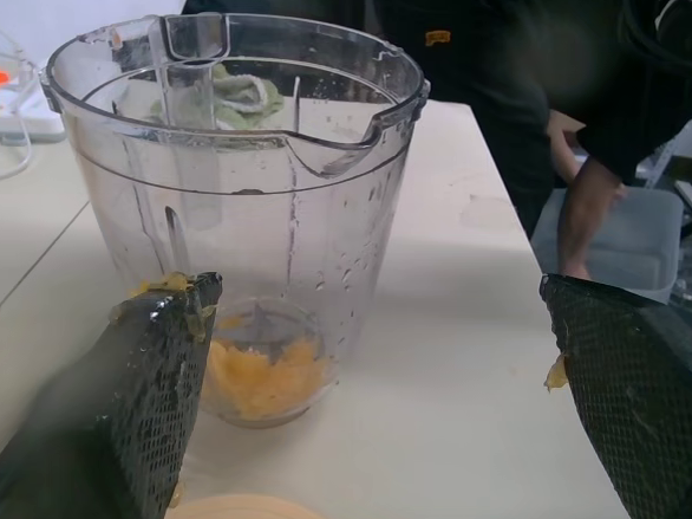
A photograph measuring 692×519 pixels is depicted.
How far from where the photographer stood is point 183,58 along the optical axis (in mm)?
211

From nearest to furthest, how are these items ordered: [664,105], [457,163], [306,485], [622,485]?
[622,485] → [306,485] → [457,163] → [664,105]

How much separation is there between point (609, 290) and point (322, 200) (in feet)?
0.268

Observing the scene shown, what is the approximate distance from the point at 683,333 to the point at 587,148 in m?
0.915

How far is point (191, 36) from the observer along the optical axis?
0.683 ft

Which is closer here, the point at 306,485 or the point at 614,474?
the point at 614,474

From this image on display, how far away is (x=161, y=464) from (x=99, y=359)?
0.064ft

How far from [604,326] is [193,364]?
2.83 inches

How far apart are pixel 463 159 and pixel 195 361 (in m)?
0.486

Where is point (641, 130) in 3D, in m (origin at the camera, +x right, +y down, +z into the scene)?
(0.521, -0.228, 0.815)

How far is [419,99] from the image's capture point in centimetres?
15.4

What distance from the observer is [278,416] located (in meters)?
0.230

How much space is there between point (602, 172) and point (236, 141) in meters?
0.909

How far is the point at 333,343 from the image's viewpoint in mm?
210

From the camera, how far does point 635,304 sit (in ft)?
0.245

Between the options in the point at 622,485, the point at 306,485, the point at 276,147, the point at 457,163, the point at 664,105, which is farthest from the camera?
the point at 664,105

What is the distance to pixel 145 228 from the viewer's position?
0.143 meters

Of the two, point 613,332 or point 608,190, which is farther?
point 608,190

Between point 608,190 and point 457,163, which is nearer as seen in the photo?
point 457,163

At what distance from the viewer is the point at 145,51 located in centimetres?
19.7

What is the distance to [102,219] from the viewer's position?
154 mm

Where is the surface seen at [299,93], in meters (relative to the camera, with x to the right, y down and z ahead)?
(-0.023, -0.082, 0.227)

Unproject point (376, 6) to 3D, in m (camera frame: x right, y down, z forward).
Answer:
(0.057, -0.481, 0.870)
